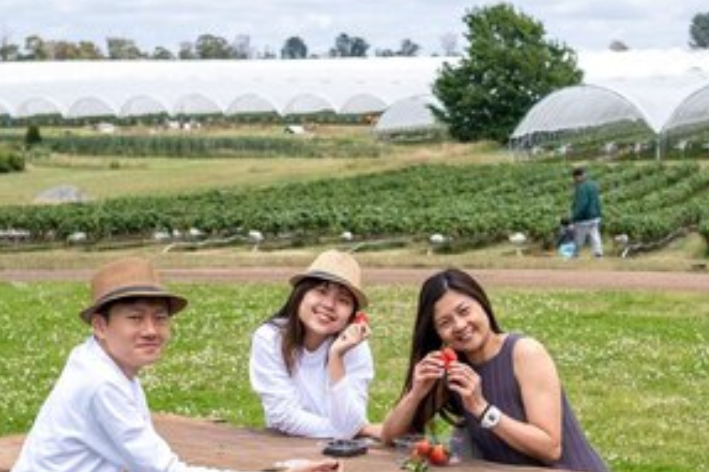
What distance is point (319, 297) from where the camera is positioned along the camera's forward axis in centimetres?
535

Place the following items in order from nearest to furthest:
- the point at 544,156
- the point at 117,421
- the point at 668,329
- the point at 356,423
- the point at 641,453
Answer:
the point at 117,421, the point at 356,423, the point at 641,453, the point at 668,329, the point at 544,156

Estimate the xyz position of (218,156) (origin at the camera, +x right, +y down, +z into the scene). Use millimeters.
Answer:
(-5139, -2978, 57349)

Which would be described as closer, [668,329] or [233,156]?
[668,329]

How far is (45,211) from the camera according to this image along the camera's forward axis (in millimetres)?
26921

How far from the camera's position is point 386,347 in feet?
39.2

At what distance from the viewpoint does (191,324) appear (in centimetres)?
1324

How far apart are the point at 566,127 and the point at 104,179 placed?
585 inches

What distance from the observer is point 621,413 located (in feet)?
29.9

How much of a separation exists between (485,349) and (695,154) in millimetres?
42019

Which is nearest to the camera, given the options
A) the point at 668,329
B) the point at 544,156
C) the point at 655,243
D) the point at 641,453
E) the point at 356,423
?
the point at 356,423

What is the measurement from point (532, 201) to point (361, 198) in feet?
16.6

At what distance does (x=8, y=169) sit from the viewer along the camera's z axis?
49590 mm

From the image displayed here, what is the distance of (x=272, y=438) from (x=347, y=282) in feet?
2.28

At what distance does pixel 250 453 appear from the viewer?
5.16m

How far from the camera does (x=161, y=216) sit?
1025 inches

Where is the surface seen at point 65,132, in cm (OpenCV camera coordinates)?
(-1402, -500, 7400)

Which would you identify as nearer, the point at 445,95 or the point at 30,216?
the point at 30,216

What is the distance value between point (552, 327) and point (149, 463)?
28.3 feet

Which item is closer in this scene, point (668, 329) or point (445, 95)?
point (668, 329)

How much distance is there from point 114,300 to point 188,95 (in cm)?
7675

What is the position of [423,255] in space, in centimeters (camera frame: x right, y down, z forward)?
(101, 29, 2161)

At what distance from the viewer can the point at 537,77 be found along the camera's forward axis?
61414 mm
